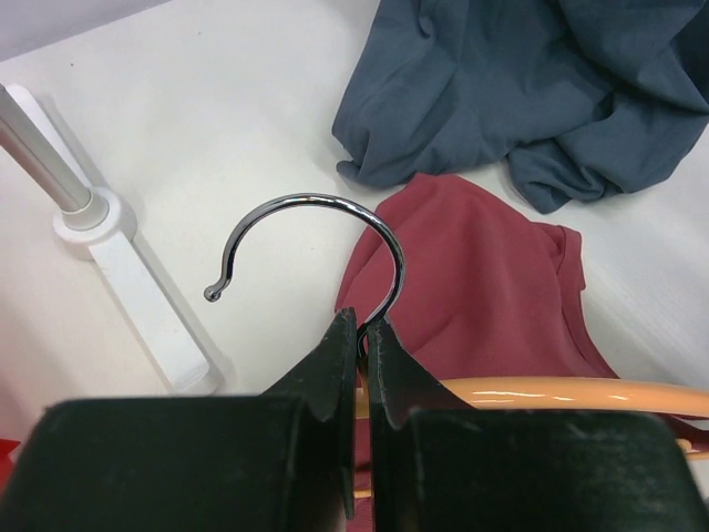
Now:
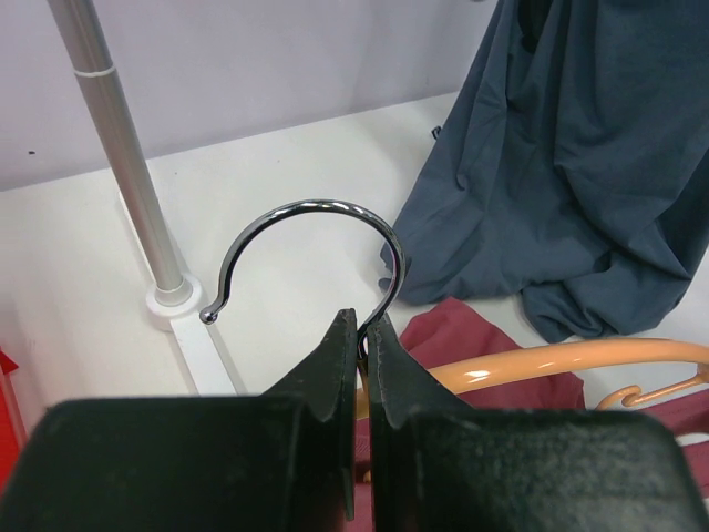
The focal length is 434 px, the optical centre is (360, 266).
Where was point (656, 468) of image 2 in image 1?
on the gripper
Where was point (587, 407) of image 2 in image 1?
on the gripper
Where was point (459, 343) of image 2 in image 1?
[436, 227]
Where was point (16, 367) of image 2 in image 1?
out of view
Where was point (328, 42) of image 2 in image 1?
out of view
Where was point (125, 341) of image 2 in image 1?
[43, 279]
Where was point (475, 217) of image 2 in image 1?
[446, 71]
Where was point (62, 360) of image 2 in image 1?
out of view
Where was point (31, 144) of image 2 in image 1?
out of view
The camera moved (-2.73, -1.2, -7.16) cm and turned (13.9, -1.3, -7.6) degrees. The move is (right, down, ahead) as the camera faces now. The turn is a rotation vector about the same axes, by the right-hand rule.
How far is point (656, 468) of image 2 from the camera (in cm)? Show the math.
In image 1: it moves with the camera, so can't triangulate
Depth by eye ≈ 3.1 cm
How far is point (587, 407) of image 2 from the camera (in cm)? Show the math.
In image 1: it moves with the camera, so can't triangulate
Depth by eye ≈ 3.3 cm
